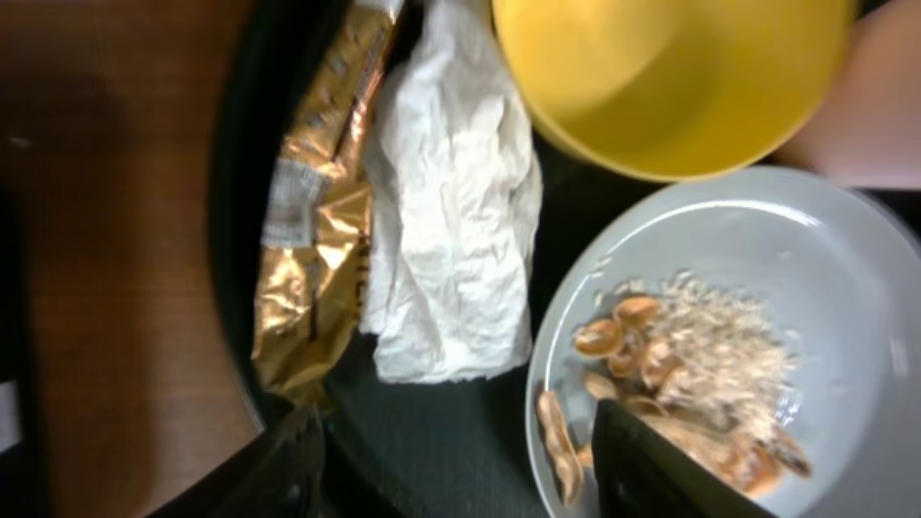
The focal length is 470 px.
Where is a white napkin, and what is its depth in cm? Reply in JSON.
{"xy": [446, 216], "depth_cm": 16.3}
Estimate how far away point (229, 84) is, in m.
0.168
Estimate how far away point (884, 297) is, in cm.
20.5
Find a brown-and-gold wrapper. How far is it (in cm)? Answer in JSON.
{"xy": [310, 216], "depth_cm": 16.6}
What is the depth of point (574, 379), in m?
0.194
